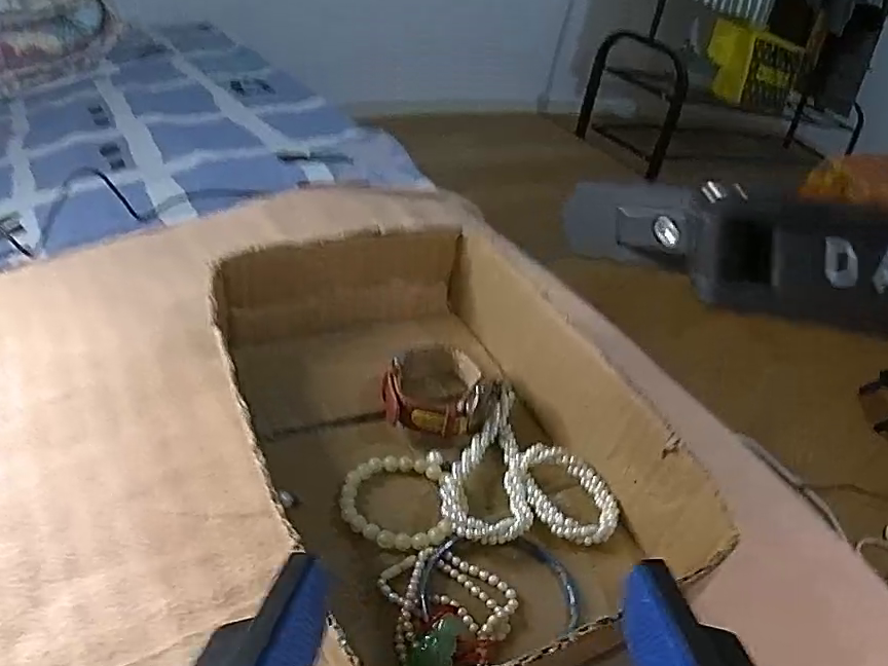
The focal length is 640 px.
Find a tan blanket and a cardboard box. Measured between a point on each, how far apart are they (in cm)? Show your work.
Tan blanket: at (8, 489), depth ≈ 25.6 cm
Cardboard box: at (311, 323), depth ≈ 37.7 cm
Gap in the image plane ≈ 16.5 cm
Depth gap = 37.7 - 25.6 = 12.1 cm
Straight-line distance = sqrt(gap in the image plane^2 + depth gap^2) = sqrt(16.5^2 + 12.1^2) = 20.5 cm
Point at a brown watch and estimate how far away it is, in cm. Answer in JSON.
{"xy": [426, 374], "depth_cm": 36.4}
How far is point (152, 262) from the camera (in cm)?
40.8
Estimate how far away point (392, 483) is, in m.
0.308
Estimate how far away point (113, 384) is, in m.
0.322
